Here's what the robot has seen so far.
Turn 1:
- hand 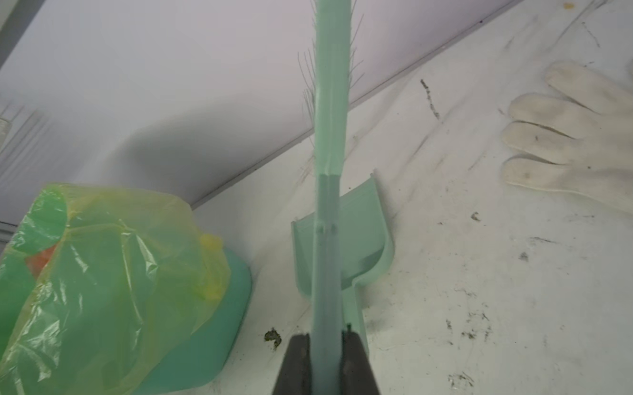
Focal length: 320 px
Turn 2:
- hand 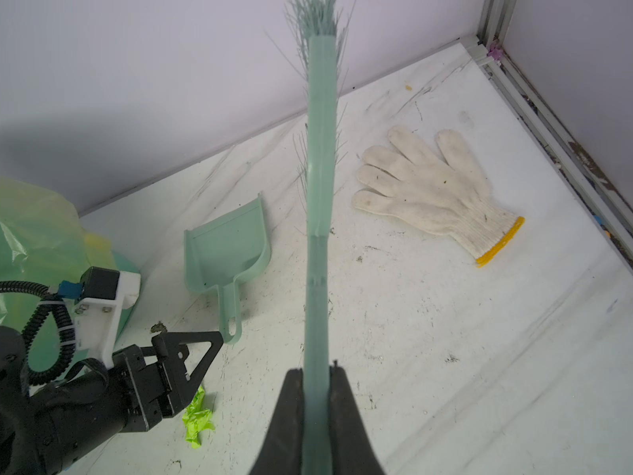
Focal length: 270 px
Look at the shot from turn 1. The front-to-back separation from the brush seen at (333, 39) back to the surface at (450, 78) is 0.32 m.
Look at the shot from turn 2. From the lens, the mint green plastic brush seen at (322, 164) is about 0.09 m away.
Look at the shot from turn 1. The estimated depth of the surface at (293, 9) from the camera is 0.39 m.
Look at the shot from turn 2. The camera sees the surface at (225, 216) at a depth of 0.45 m.
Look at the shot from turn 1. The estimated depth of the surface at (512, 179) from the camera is 0.33 m.
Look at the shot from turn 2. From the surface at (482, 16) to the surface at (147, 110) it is 0.56 m.
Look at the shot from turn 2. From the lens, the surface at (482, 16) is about 0.42 m away.
